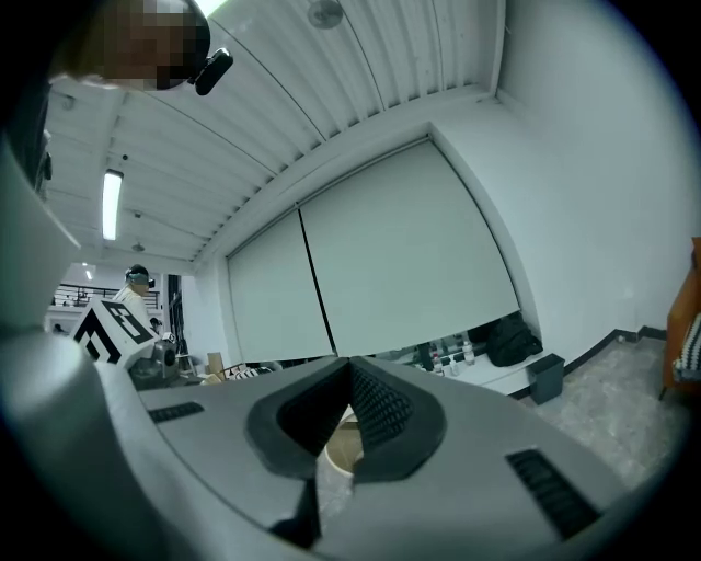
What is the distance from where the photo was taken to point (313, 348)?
1742 millimetres

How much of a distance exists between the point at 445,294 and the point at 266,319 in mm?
2140

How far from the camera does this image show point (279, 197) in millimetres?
1889

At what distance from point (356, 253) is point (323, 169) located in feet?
3.471

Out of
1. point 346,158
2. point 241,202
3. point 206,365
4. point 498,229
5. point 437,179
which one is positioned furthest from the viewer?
point 206,365

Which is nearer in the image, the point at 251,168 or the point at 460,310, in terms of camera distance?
the point at 460,310

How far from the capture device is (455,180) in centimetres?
131.7

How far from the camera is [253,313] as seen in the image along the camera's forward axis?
2207mm

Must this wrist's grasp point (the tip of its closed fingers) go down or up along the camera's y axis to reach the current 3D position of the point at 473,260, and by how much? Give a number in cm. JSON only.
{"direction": "up", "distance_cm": 19.4}

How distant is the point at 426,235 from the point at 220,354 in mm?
3421

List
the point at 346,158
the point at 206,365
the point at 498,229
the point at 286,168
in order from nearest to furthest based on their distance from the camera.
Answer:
the point at 498,229
the point at 346,158
the point at 286,168
the point at 206,365

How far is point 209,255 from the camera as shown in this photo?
2.507m

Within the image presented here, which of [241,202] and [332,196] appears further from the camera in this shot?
[241,202]

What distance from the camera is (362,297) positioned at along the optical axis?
5.200 ft

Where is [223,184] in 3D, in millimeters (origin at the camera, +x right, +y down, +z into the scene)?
(-1618, -1186, 1663)

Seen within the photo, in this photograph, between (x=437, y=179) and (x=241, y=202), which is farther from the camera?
(x=241, y=202)

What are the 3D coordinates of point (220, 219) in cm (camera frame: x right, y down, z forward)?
(-206.8, -91.5, 218.1)

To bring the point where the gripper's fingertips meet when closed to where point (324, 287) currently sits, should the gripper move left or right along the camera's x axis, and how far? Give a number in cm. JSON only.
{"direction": "left", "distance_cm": 26.5}

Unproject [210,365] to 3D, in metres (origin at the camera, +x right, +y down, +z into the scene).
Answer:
(-2.621, 1.671, 2.354)

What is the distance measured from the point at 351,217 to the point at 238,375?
216.9cm

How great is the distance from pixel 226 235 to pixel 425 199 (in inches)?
111.11

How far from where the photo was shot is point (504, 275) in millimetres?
1095

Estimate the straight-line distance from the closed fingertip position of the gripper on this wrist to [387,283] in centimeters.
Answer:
143.9

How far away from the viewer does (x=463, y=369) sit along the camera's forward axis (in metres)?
1.090

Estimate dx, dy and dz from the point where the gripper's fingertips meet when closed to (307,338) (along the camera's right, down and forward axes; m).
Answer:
(-0.479, 0.644, 1.682)

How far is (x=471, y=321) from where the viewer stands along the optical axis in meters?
1.176

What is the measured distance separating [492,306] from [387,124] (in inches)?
80.95
